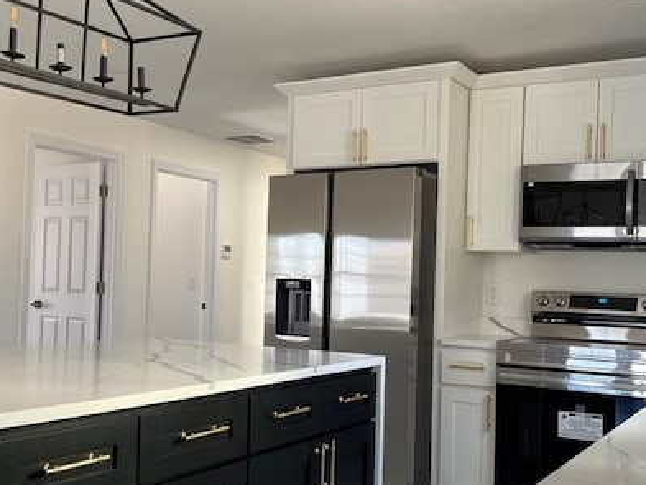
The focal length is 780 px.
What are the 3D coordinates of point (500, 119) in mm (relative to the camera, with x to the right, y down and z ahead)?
(930, -645, 4094)

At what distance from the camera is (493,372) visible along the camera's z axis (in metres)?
3.80

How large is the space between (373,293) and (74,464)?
236 centimetres

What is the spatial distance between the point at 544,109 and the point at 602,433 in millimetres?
1615

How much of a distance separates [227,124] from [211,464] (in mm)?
4220

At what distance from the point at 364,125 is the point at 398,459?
174cm

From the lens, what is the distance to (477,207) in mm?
4126

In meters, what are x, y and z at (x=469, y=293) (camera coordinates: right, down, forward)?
(0.80, 0.28, 4.24)

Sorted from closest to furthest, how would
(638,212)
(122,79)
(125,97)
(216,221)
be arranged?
(125,97) → (638,212) → (122,79) → (216,221)

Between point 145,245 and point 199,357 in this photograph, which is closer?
point 199,357

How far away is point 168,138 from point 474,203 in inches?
113

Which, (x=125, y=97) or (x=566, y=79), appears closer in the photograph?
(x=125, y=97)

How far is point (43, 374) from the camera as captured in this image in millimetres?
2044

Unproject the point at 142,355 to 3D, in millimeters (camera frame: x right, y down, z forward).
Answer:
(-590, 370, 2516)

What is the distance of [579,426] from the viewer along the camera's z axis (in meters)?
3.53

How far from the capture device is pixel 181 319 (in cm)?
643

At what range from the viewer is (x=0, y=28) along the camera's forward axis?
3901 mm

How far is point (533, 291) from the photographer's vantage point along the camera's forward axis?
423 centimetres

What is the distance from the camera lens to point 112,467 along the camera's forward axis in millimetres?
1768

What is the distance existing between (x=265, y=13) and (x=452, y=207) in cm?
136

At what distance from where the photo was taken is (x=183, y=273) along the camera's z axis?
21.5 ft

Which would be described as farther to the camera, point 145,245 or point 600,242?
point 145,245

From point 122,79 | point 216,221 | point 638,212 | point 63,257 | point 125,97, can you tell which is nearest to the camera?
point 125,97
